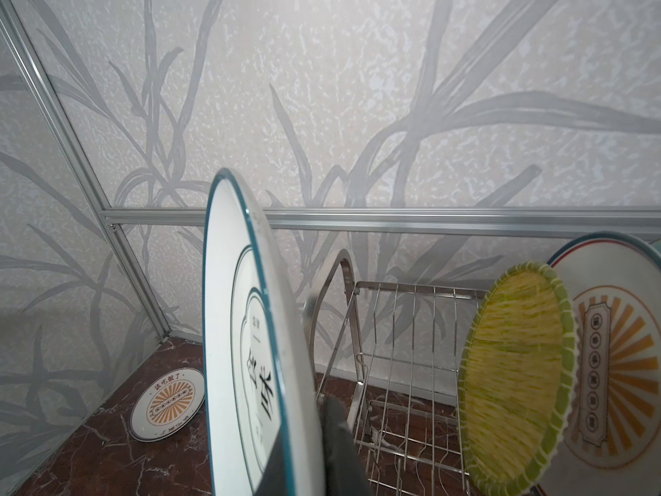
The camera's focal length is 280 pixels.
- Let me know the depth of pixel x=500, y=419. In cm, please.
- I'd say 24.8 centimeters.
- Let me know the depth of pixel x=5, y=101. In cm, please.
- The depth is 53.7 centimeters.
- Which is nearer in depth, the yellow plate at x=515, y=378 or pixel x=448, y=45?
- Looks like the yellow plate at x=515, y=378.
- depth of pixel x=552, y=336
In cm, please.
- Roughly 21.0 centimeters from the viewpoint.
